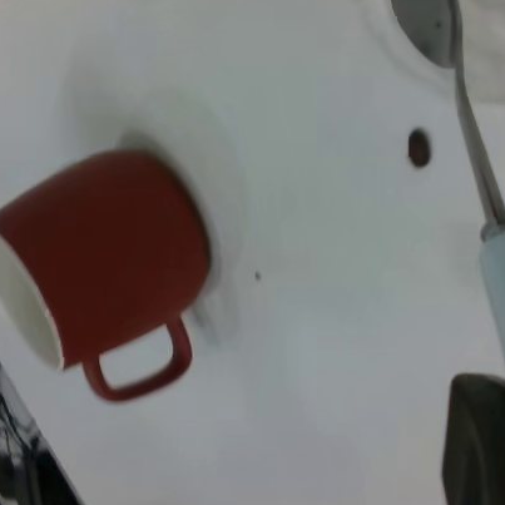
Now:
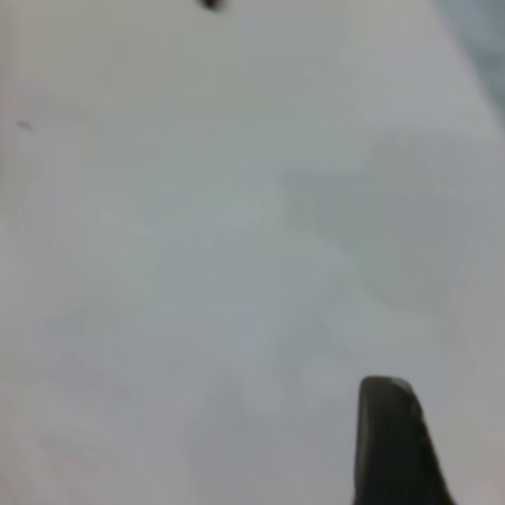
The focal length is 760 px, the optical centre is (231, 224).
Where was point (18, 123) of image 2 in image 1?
[253, 276]
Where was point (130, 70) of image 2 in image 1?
[350, 224]
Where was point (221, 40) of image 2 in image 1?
[431, 192]
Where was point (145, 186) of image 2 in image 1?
[371, 327]
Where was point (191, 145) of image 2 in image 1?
[411, 288]
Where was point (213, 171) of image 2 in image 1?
[435, 310]
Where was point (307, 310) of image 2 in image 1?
out of view
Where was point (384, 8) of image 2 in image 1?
out of view
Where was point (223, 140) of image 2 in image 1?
[442, 281]
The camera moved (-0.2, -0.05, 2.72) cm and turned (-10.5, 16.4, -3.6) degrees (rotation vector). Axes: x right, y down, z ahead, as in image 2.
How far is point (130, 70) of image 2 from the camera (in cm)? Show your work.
In image 1: (350, 224)
Lens distortion: small
Without the rotation = (350, 224) rotated by (10.5, -16.4, 3.6) degrees = (135, 83)
Parallax in y = 83 - 70 = 13 px
Pixels from centre = 83 - 224 = -141 px
Depth = (focal length · move down - pixels from centre · move ahead) / parallax = (760 · (-0.05) - (-141) · 2.72) / 13 = (-38 - (-383.52)) / 13 = 345.52 / 13 = 26.6 cm
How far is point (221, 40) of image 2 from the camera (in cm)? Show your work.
In image 1: (431, 192)
Lens distortion: small
Without the rotation = (431, 192) rotated by (10.5, -16.4, 3.6) degrees = (217, 58)
Parallax in y = 58 - 40 = 18 px
Pixels from centre = 58 - 224 = -166 px
Depth = (focal length · move down - pixels from centre · move ahead) / parallax = (760 · (-0.05) - (-166) · 2.72) / 18 = (-38 - (-451.52)) / 18 = 413.52 / 18 = 23.0 cm
